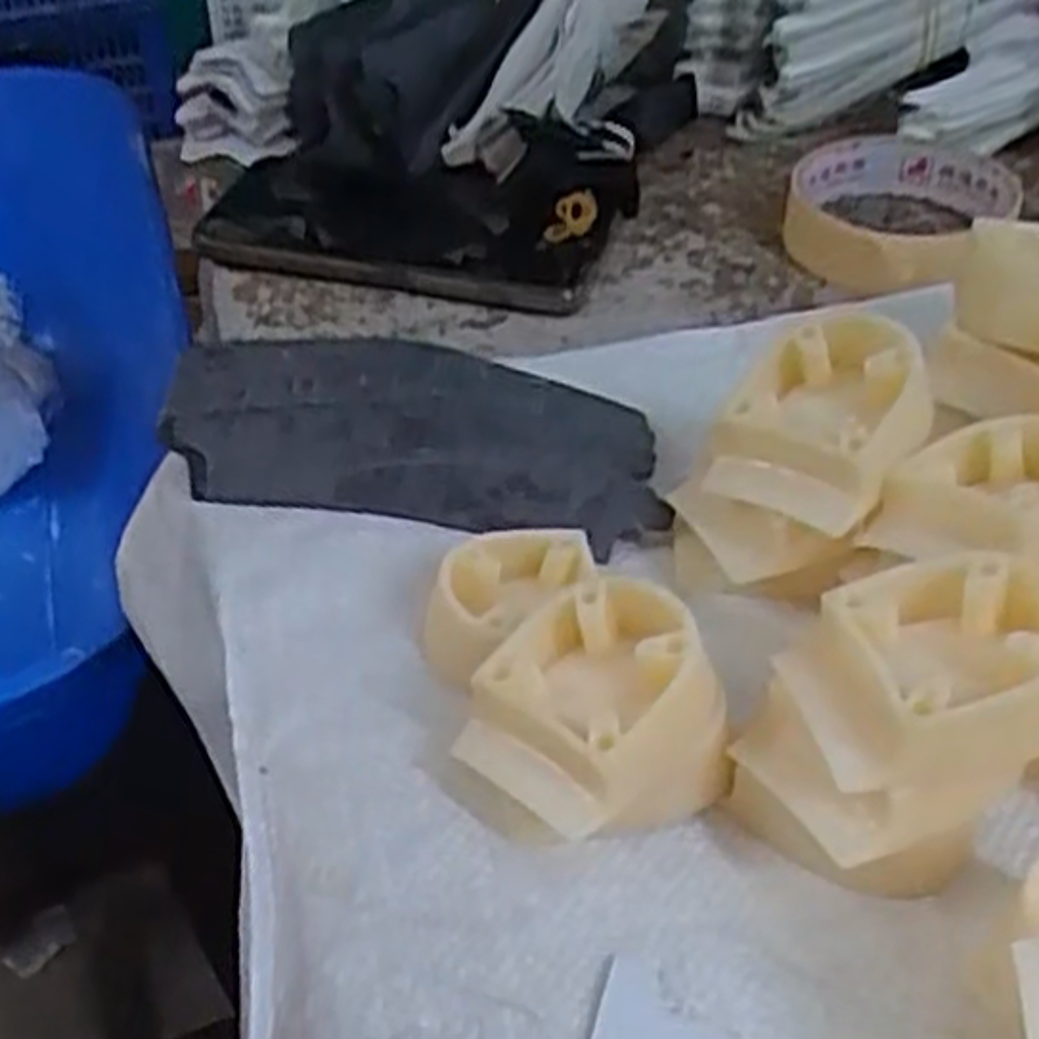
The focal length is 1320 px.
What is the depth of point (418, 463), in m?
0.420
